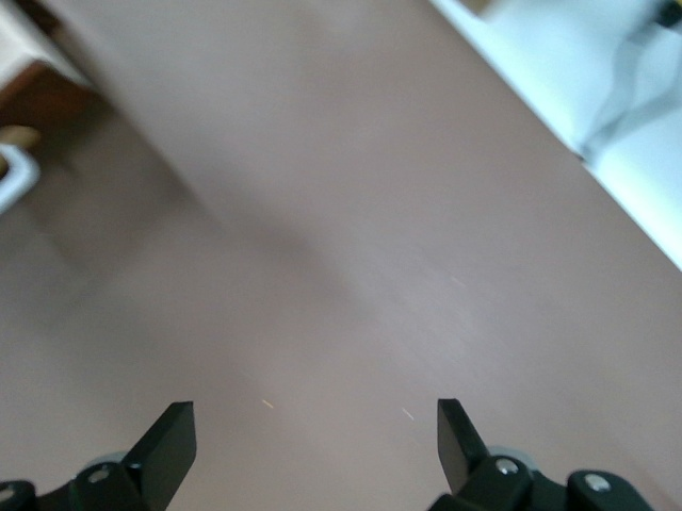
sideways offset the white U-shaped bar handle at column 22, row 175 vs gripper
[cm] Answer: Left by 27.7 centimetres
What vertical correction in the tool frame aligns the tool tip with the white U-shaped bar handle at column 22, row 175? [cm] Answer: Up by 10.9 centimetres
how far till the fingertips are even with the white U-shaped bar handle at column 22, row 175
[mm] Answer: 222 millimetres
